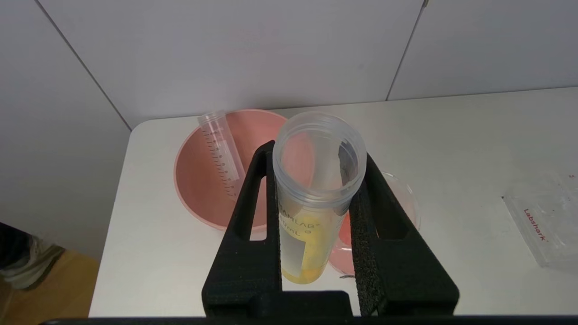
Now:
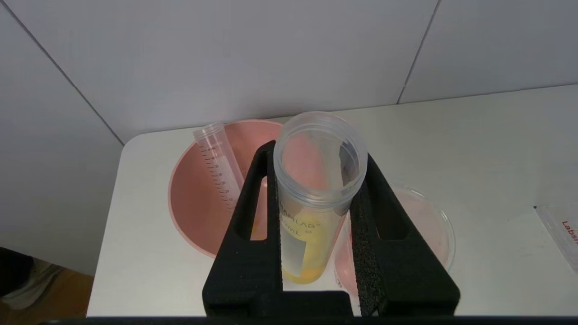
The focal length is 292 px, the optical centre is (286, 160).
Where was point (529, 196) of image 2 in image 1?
[499, 187]
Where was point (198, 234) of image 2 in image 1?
[199, 209]
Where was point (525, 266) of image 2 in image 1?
[490, 247]
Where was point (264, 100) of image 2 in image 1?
[263, 92]
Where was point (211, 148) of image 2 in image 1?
[213, 132]
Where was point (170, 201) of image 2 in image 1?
[175, 178]
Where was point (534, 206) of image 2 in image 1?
[502, 196]
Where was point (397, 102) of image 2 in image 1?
[386, 98]
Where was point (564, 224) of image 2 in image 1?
[526, 211]
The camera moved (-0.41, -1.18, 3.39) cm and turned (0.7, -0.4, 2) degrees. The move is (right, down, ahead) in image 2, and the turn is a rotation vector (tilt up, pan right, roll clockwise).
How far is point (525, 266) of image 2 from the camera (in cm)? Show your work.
Match in image 1: (490, 247)
Lens distortion: small
Corrected for the turn = (490, 247) rotated by (-0.7, 0.4, -2) degrees = (497, 244)
Shift in x = 497 - 525 = -28 px
Pixels from centre = 497 - 286 = 211 px
Depth = (focal length * move right - pixels from centre * move ahead) / shift = (292 * (-0.41) - 211 * 3.39) / (-28) = (-119.72 - 715.29) / (-28) = -835.01 / (-28) = 29.8 cm
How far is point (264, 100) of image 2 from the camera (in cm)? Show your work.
Match in image 1: (263, 92)
Lens distortion: small
Corrected for the turn = (263, 92) rotated by (-0.7, 0.4, -2) degrees = (263, 97)
Shift in y = 97 - 100 = -3 px, too small to triangulate
Depth by eye ~ 38.6 cm
